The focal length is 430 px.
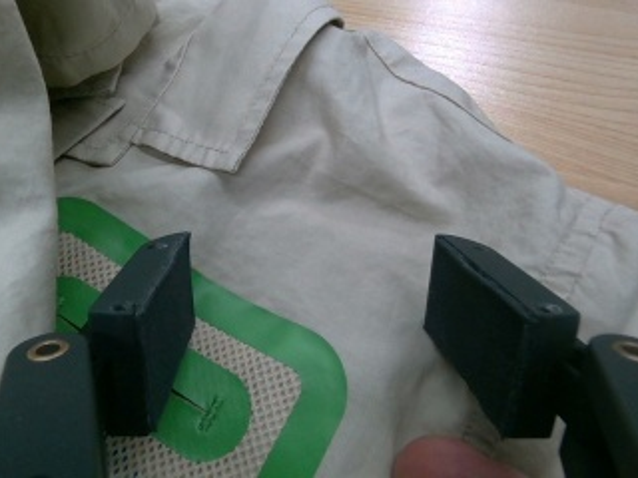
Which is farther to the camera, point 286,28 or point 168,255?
point 286,28

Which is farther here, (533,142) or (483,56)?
(483,56)

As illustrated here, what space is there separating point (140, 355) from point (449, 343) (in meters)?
0.060

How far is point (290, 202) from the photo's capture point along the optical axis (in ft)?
0.419

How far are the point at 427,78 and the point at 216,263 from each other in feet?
0.310

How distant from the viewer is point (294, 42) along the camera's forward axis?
0.145 metres

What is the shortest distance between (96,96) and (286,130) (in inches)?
3.00

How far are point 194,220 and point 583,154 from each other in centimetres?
12.4

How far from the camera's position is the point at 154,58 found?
0.524ft

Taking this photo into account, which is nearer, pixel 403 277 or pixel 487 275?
pixel 487 275

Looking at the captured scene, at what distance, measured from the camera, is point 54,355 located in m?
0.061

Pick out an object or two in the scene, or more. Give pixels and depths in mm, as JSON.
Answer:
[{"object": "cloth", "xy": [353, 200], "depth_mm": 128}]

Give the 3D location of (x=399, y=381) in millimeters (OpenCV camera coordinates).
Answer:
(17, 31, 95)

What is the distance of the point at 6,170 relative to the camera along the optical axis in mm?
98

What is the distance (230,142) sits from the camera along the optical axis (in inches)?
5.24

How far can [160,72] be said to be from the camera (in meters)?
0.157

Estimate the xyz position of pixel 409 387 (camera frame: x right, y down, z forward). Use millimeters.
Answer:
(19, 32, 95)

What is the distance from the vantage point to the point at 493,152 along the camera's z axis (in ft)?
0.410
